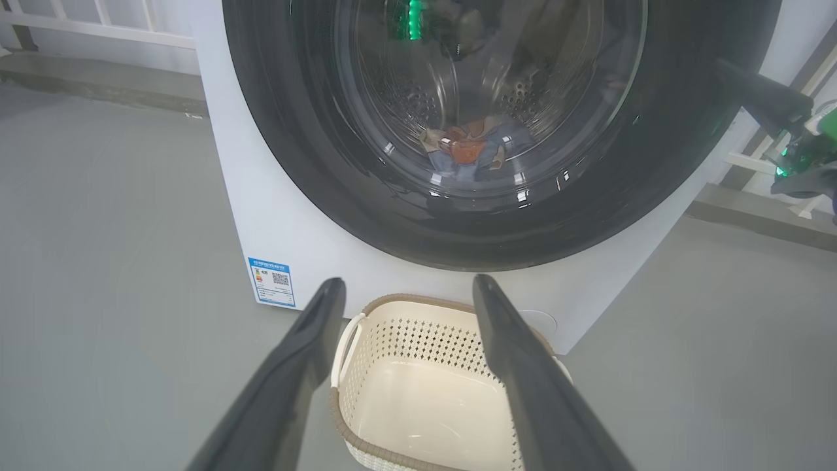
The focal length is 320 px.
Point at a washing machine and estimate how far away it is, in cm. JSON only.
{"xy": [579, 118], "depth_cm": 34.9}
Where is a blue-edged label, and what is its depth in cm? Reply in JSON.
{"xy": [271, 273], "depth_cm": 52.0}
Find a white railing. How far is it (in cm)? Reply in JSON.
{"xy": [102, 28], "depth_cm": 100.8}
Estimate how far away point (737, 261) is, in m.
0.95
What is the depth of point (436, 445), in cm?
45.9
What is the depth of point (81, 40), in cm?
107.7
